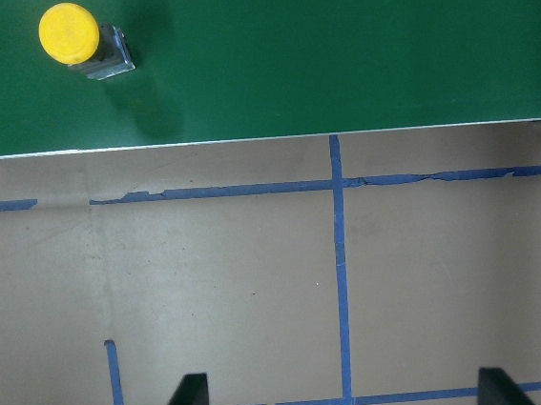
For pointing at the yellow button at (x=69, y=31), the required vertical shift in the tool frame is up.
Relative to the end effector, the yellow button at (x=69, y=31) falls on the left.
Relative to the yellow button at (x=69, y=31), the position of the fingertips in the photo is lower.
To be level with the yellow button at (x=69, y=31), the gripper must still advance 16.0 centimetres.
